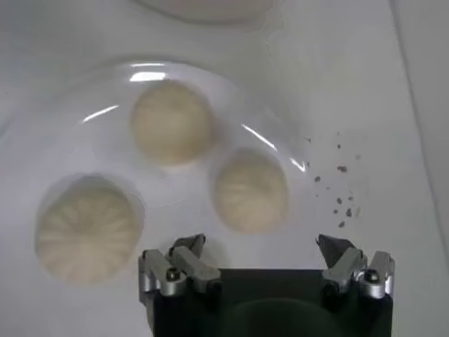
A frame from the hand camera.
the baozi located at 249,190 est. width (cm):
8.3
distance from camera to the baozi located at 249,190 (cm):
33.6
